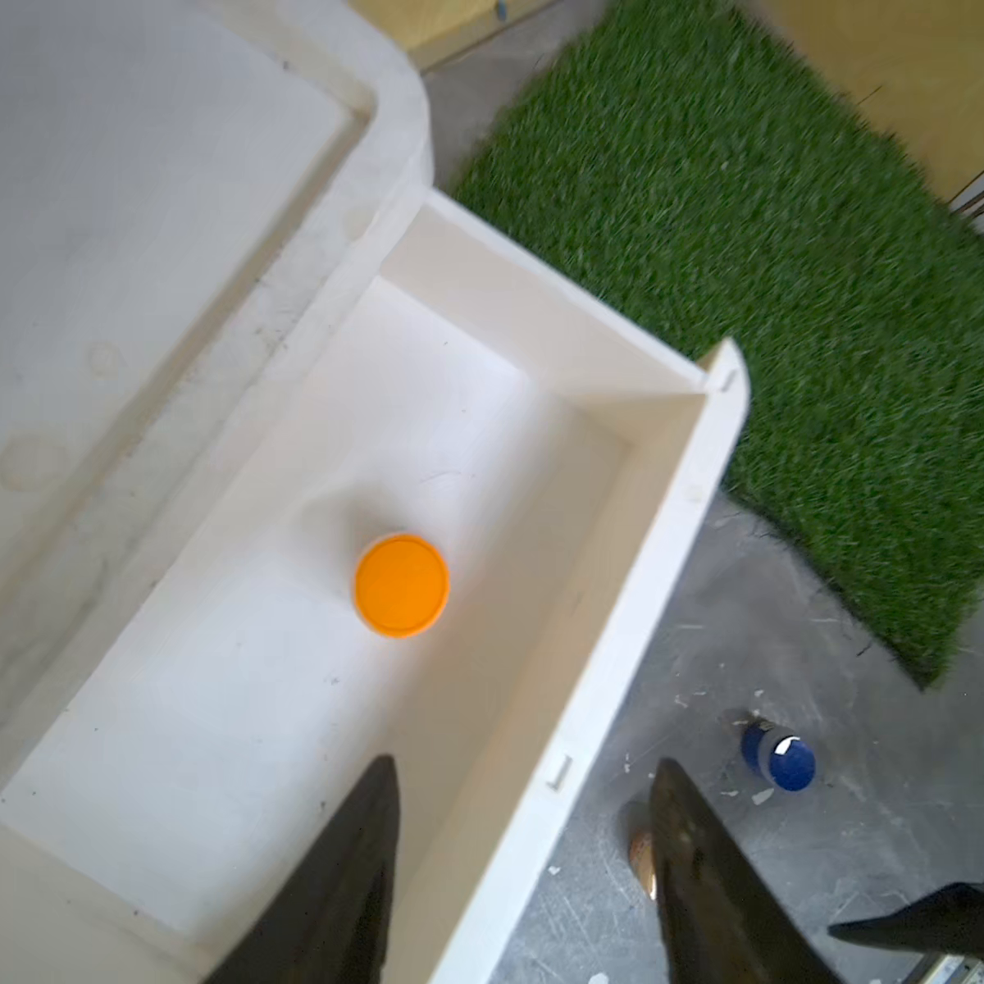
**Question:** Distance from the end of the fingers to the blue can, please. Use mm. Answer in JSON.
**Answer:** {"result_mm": 321}

